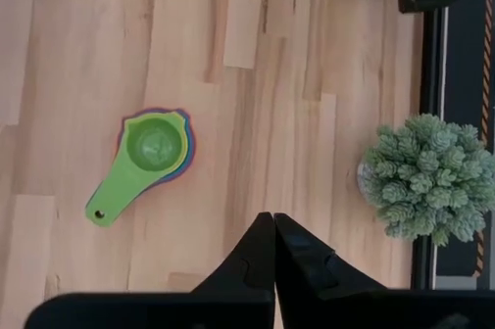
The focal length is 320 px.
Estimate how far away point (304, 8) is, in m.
0.440
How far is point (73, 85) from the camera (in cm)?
38.0
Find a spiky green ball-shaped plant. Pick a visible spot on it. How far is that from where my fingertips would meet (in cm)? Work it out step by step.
Where the fingertips would meet: pixel (274, 224), depth ≈ 10.9 cm
Spiky green ball-shaped plant: pixel (433, 187), depth ≈ 32.5 cm
Ahead = object depth - fingertip depth = 32.5 - 10.9 = 21.6 cm
Right of the fingertips ≈ 18.5 cm
Down from the fingertips ≈ -0.1 cm
Distance = √(ahead² + right² + down²) = √(21.6² + 18.5² + (-0.1)²) = 28.4 cm
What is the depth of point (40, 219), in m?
0.368
